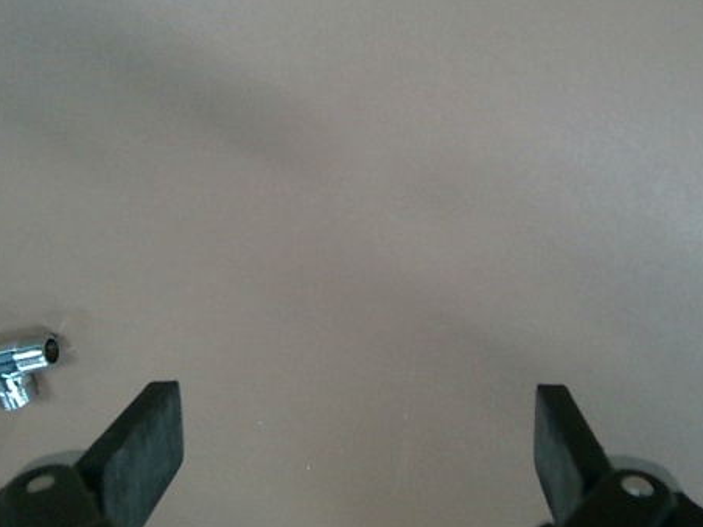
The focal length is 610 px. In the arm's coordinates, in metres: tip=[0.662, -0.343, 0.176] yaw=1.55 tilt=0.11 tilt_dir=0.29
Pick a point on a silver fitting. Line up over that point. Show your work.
Silver fitting: pixel (8, 366)
Spot straight below the gripper: (366, 241)
Gap right in the image ≈ -0.201 m
Gap up in the image ≈ -0.063 m
Image right, in the arm's axes = (cos(yaw), sin(yaw)) = (cos(1.55), sin(1.55)) = (0.021, 1.000)
Image up, in the arm's axes = (-sin(yaw), cos(yaw)) = (-1.000, 0.021)
Move = gap right × image right + gap up × image up = -0.201 × (0.021, 1.000) + (-0.063) × (-1.000, 0.021) = (0.059, -0.202) m
New position = tip + move = (0.662, -0.343) + (0.059, -0.202) = (0.721, -0.545) m
Distance to move = √(0.059² + (-0.202)²) = 0.210 m
Already lined up (within 0.02 m)? 0.210 ≥ 0.02, so no
